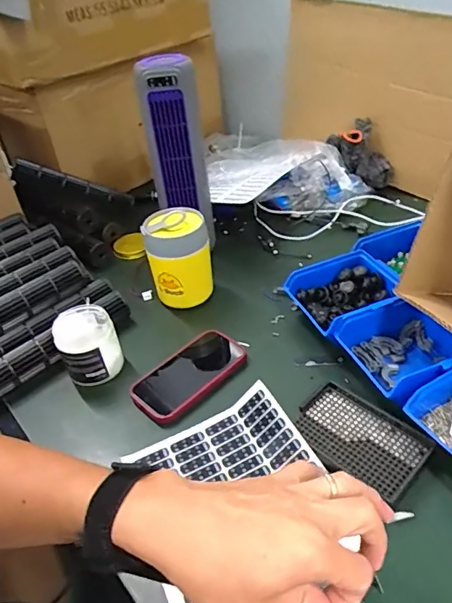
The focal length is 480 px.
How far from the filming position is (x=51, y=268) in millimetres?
735

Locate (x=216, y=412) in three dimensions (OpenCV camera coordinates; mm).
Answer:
(-11, 134, 581)

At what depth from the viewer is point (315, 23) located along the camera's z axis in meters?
0.900

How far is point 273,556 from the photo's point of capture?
10.65 inches

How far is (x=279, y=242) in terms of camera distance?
0.880 metres

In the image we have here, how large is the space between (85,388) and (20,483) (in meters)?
0.316

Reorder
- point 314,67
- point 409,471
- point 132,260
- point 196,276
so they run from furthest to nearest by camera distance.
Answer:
point 314,67, point 132,260, point 196,276, point 409,471

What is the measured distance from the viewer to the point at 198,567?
0.274m

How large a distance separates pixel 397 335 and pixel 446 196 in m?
0.188

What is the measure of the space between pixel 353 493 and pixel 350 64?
86.6 centimetres

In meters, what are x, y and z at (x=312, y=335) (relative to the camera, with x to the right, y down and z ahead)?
(0.123, 0.049, 0.684)

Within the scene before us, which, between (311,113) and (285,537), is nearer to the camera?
(285,537)

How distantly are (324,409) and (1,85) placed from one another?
2.671ft

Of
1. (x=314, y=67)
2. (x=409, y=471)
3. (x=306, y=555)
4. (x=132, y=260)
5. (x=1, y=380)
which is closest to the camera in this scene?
(x=306, y=555)

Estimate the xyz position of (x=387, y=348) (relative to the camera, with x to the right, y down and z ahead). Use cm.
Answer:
(20.7, 6.1, 61.6)

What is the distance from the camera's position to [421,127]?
974 mm

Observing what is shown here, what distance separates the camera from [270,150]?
3.529ft

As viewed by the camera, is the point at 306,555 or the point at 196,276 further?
the point at 196,276

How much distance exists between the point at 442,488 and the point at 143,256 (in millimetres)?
606

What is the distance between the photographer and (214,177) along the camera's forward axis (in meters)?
0.945

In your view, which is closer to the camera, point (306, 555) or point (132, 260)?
point (306, 555)

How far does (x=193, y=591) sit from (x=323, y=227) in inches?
27.27

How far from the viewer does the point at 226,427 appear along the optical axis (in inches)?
22.07
